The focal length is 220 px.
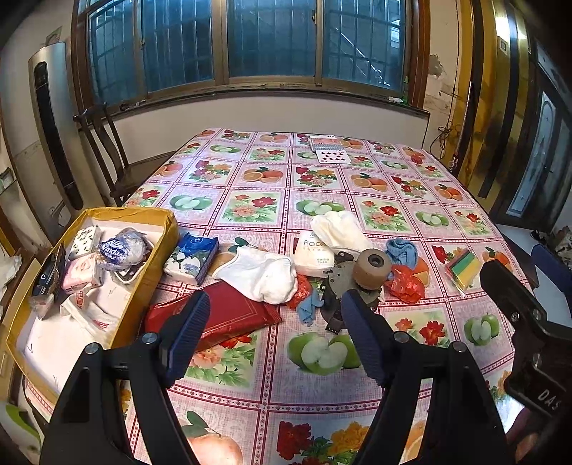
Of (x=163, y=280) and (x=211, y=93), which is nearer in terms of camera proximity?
(x=163, y=280)

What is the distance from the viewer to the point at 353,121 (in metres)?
1.211

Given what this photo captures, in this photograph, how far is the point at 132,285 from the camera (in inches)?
9.20

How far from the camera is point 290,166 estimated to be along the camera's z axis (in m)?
0.518

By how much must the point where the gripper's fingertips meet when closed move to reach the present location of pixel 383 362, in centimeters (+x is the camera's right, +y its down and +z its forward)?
(4.0, 1.2, -6.7)

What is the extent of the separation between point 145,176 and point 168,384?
1332 mm

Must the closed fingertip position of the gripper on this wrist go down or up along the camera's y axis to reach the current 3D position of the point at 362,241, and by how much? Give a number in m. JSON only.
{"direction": "up", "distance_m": 0.026}

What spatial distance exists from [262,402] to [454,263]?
332mm

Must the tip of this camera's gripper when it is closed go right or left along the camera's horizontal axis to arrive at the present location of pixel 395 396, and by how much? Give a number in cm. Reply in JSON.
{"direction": "right", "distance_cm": 3.6}

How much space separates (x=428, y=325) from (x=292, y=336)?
177 millimetres

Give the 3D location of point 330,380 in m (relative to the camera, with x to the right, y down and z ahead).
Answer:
(0.055, 0.145, 0.181)

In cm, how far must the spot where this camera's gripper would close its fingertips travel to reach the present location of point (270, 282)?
9.3

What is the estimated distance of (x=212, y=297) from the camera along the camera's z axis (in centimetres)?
23.1

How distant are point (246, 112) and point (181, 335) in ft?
4.675

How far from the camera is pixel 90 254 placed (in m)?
0.252

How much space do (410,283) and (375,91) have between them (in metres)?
1.467

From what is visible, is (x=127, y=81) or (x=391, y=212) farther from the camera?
(x=127, y=81)

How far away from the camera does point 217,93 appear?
1160mm

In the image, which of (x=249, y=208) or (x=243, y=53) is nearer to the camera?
(x=249, y=208)

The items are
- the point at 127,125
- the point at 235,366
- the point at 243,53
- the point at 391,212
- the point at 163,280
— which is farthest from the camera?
the point at 127,125

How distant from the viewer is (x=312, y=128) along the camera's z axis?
1274mm

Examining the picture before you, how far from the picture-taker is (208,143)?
0.591 meters

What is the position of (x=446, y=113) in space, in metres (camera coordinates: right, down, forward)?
(1.212, -0.851, 1.020)

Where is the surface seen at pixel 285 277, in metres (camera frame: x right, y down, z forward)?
(0.011, 0.044, 0.220)

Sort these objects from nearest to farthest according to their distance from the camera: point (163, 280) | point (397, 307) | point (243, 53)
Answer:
point (397, 307), point (163, 280), point (243, 53)

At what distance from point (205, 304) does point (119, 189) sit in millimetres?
1275

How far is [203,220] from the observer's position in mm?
366
